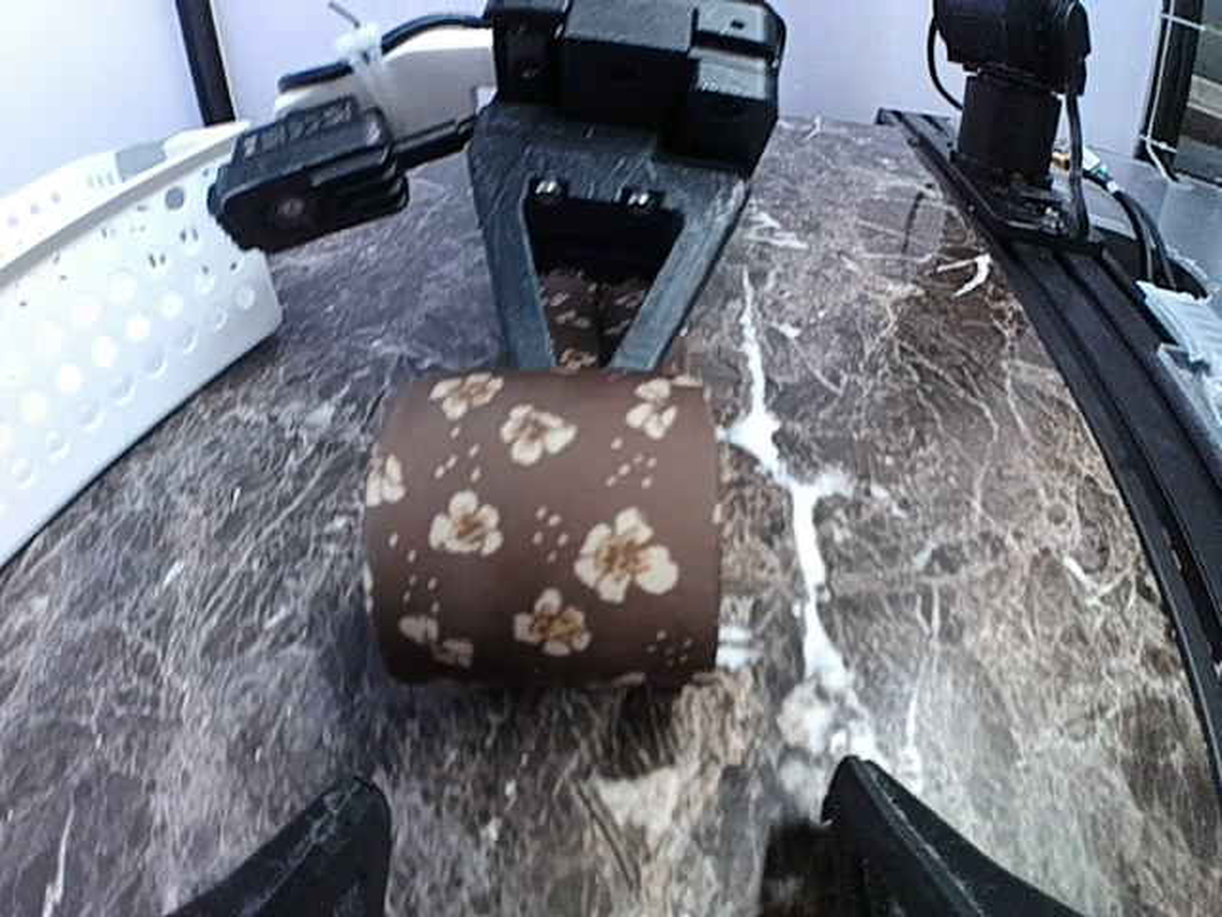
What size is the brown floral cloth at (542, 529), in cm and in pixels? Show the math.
Actual size ≈ 4.9 cm
Edge pixels: (367, 529), (715, 529)
Size in pixels = 715 − 367 = 348 px
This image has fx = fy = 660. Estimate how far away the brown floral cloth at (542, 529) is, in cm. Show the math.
Distance from the camera = focal length × actual size / size in pixels = 660 × 4.9 / 348 = 9.3 cm
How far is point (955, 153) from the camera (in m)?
0.341
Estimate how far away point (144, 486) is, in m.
0.177
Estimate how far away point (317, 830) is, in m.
0.072
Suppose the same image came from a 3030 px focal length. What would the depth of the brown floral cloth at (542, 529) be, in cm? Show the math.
Distance from the camera = focal length × actual size / size in pixels = 3030 × 4.9 / 348 = 42.7 cm
